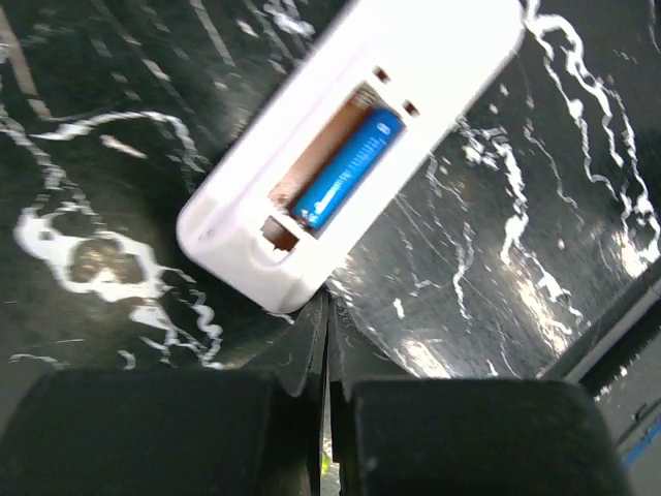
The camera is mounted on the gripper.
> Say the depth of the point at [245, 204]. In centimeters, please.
About 12.3 cm.
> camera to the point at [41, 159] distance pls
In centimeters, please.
About 11.2 cm.
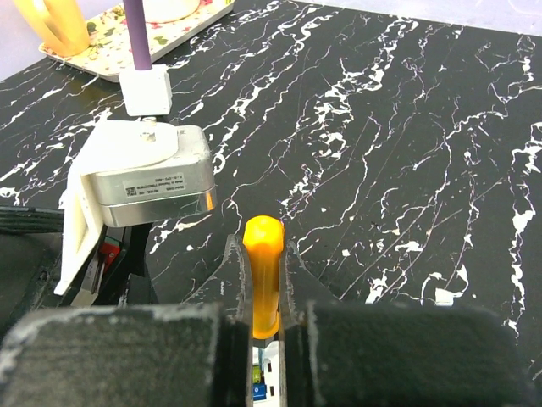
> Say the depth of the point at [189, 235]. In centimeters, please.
About 30.4 cm.
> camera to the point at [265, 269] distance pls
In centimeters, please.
About 12.5 cm.
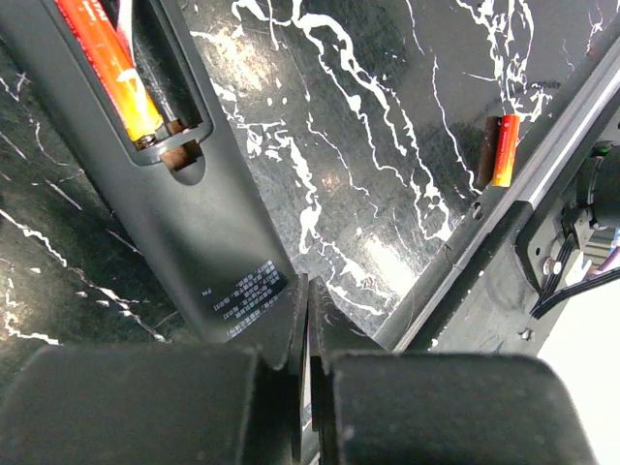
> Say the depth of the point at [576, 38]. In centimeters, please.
About 26.6 cm.
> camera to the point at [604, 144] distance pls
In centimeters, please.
About 28.4 cm.
